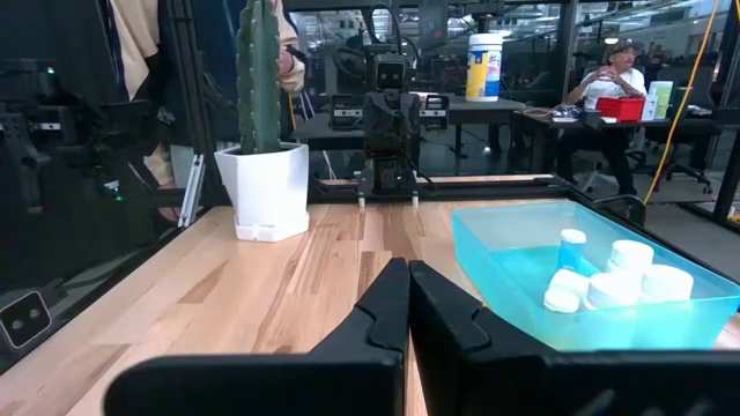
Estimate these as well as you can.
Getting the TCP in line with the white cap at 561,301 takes 15 centimetres to the right and 13 centimetres down.
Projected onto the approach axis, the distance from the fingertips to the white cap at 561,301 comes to 18 centimetres.
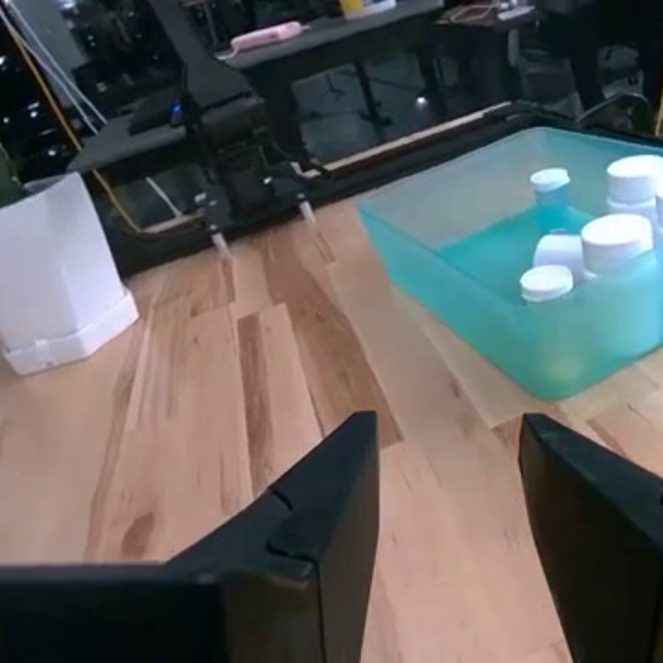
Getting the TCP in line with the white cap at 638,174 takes 14 centimetres to the right and 2 centimetres up.
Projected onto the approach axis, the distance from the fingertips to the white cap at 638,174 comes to 29 centimetres.
